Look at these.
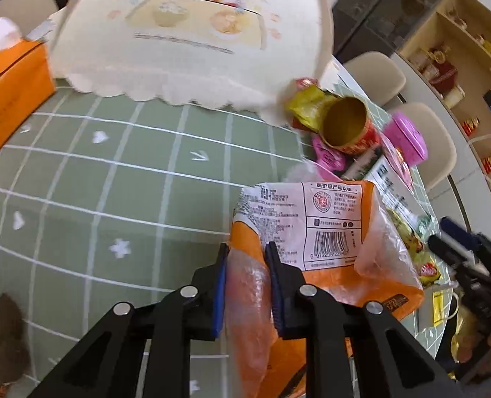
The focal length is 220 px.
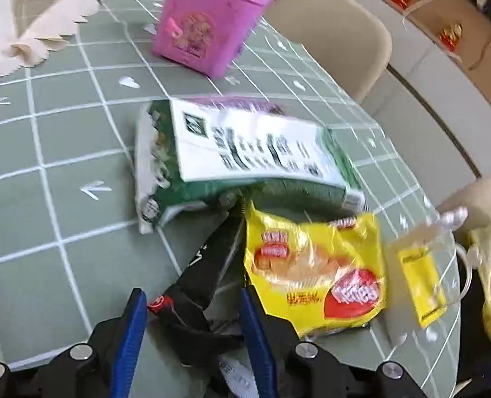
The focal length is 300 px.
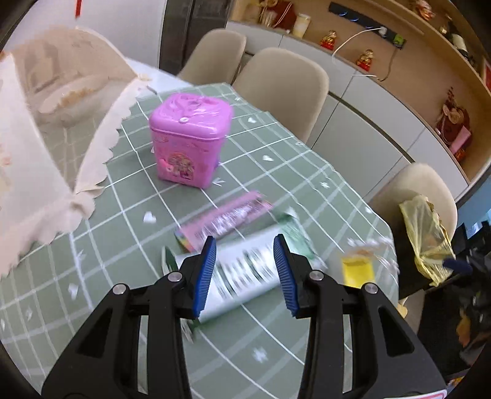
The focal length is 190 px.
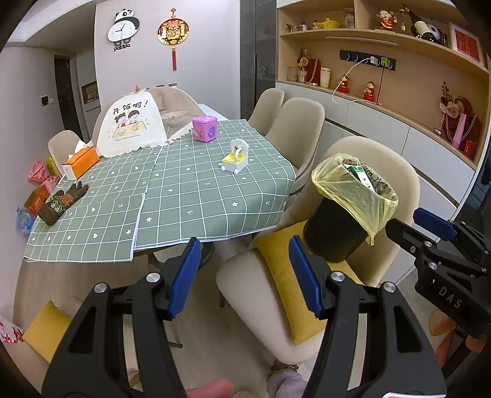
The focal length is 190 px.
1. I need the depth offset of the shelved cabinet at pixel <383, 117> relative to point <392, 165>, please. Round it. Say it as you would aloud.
twenty-seven centimetres
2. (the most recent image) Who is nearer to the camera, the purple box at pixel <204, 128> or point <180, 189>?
point <180, 189>
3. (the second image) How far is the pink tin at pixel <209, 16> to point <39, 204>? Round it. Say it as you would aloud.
eighteen centimetres
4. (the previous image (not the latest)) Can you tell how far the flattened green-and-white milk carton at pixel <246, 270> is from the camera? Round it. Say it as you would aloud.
sixteen centimetres
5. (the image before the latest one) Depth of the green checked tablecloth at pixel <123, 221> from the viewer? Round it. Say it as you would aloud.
eighteen centimetres
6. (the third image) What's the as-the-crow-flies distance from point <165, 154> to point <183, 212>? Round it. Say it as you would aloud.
seven centimetres
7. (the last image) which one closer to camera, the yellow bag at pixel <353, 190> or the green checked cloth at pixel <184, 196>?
the yellow bag
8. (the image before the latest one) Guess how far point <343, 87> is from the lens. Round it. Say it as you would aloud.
sixty-nine centimetres
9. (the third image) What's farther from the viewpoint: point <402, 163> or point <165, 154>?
point <402, 163>
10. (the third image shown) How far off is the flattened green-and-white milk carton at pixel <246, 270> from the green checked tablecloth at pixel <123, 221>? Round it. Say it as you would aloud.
fourteen centimetres
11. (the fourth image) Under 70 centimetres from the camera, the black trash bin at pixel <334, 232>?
yes
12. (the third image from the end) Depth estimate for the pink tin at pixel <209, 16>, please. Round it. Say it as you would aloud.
twenty centimetres
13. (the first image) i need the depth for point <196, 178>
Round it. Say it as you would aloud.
eighteen centimetres
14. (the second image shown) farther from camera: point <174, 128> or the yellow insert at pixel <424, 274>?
the yellow insert at pixel <424, 274>
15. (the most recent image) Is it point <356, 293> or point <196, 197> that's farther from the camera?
point <196, 197>
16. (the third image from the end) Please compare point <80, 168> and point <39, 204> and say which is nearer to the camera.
point <39, 204>
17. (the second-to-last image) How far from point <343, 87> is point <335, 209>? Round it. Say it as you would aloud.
seventy-six centimetres
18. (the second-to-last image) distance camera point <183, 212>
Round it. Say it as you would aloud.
twenty-one centimetres
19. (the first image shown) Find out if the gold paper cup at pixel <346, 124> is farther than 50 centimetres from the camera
no
